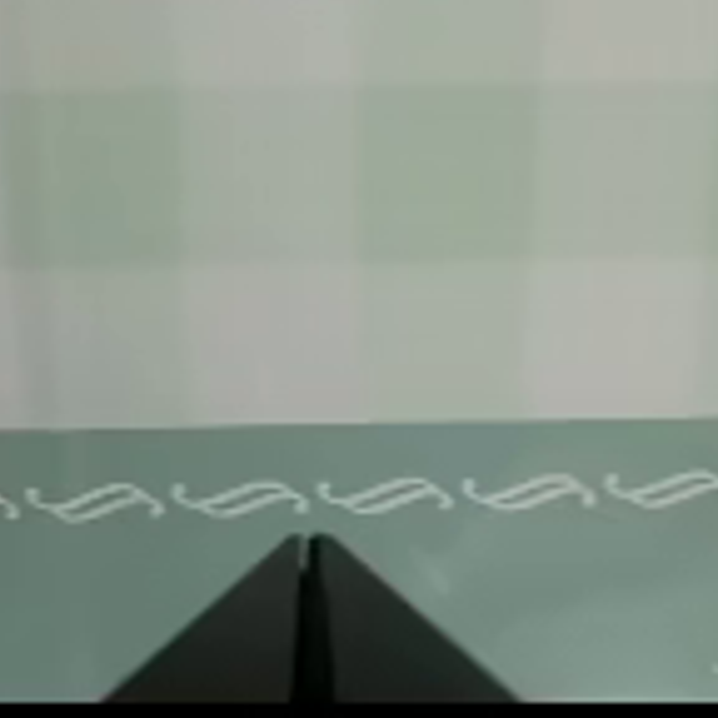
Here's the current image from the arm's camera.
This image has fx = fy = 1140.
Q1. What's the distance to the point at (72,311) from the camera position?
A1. 285 mm.

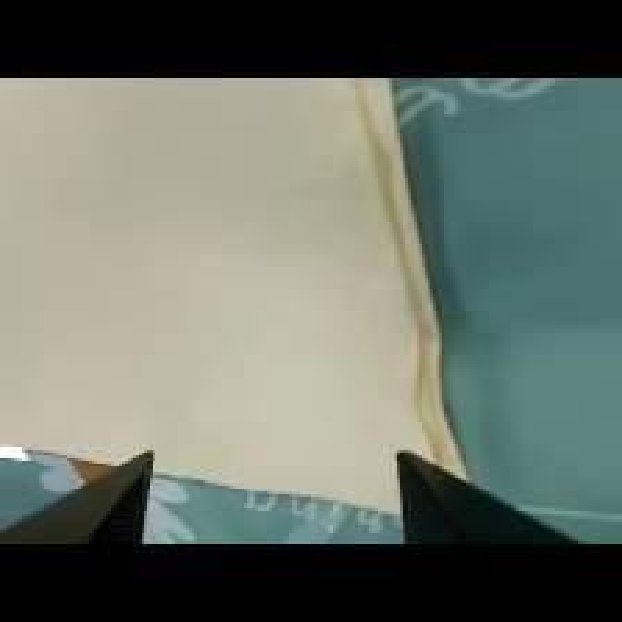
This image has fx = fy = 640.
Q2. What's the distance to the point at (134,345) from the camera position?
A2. 274 mm.

